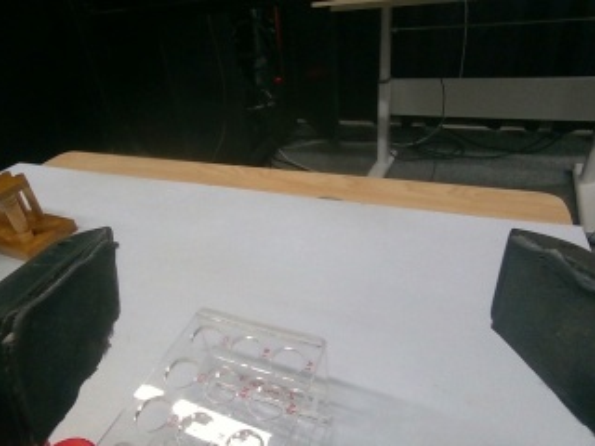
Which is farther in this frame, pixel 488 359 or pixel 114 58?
pixel 114 58

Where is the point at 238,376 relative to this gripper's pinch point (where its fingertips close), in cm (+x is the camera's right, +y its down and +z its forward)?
(-2.8, 7.0, 8.5)

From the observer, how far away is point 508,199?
469 mm

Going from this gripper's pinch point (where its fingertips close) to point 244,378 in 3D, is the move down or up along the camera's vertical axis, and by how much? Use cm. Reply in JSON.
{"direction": "down", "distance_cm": 7.0}

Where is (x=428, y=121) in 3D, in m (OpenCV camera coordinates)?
(0.667, -0.521, 2.135)

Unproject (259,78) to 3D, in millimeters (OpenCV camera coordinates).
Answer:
(-198, -733, 2042)

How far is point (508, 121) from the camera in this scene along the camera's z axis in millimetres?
2010

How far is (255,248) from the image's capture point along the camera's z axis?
1.315 ft

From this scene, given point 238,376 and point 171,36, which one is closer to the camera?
point 238,376

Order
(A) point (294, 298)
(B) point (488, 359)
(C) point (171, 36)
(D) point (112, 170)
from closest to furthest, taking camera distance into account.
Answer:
(B) point (488, 359) < (A) point (294, 298) < (D) point (112, 170) < (C) point (171, 36)

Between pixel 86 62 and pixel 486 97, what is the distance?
1.527 meters

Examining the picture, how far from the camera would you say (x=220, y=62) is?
1488 mm

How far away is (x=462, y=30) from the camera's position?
171.0 centimetres

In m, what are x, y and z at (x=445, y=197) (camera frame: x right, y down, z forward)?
(0.171, -0.029, 0.486)

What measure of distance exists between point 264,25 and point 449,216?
73.19 inches

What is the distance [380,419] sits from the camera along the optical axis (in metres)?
0.248

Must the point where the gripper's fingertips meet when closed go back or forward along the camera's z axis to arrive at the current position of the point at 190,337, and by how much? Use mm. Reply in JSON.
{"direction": "forward", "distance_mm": 107}

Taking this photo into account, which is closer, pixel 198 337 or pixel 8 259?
pixel 198 337

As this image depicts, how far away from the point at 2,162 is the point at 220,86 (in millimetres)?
807

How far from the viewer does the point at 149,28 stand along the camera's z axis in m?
1.468

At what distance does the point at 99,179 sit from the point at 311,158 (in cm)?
150.2

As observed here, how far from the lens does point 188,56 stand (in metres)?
1.495

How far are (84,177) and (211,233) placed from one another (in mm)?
285

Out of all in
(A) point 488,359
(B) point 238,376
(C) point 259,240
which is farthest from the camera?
(C) point 259,240

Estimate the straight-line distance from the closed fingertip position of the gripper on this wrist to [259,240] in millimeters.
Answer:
300

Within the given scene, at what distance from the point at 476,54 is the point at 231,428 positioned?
76.50 inches

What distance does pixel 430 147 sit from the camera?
1.966 metres
